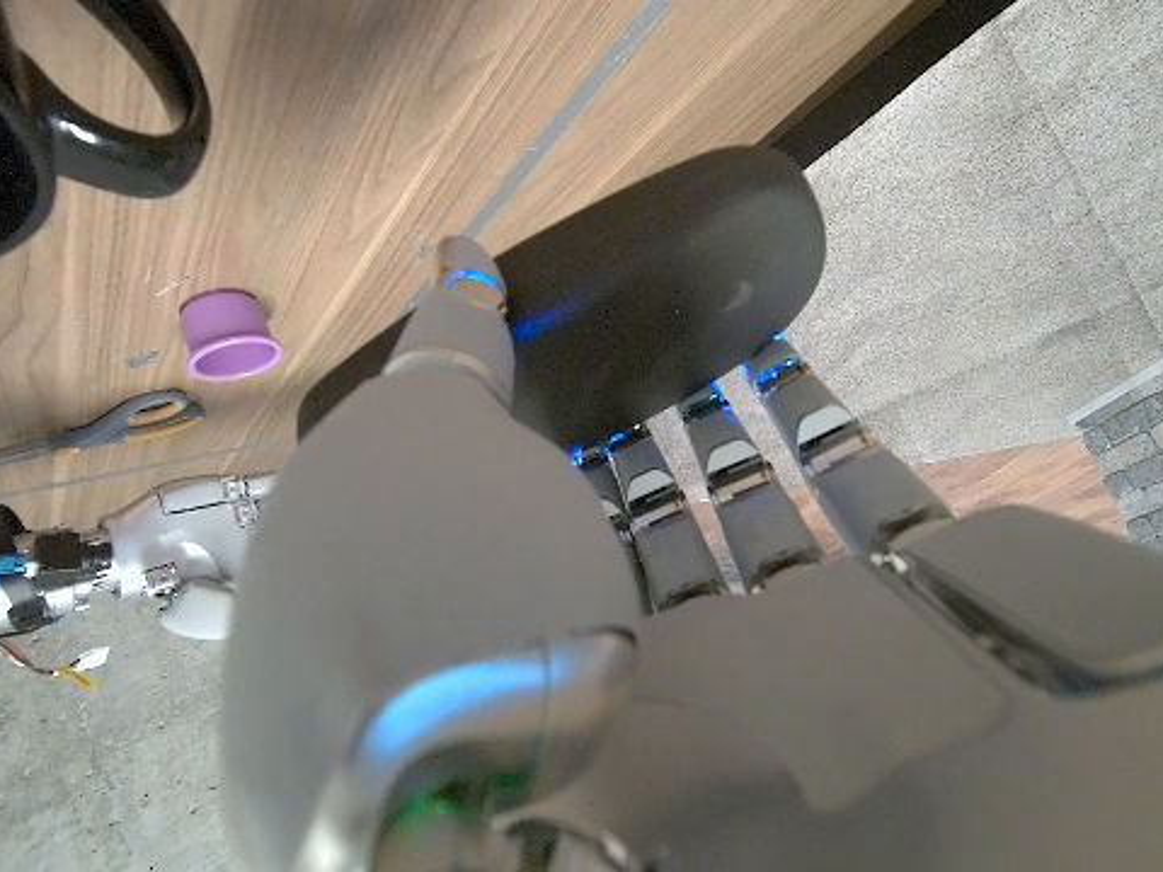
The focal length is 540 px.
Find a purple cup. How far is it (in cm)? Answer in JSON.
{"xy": [233, 350], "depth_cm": 39.4}
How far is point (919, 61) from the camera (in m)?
0.41
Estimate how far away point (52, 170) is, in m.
0.13
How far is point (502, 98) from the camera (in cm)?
32.3
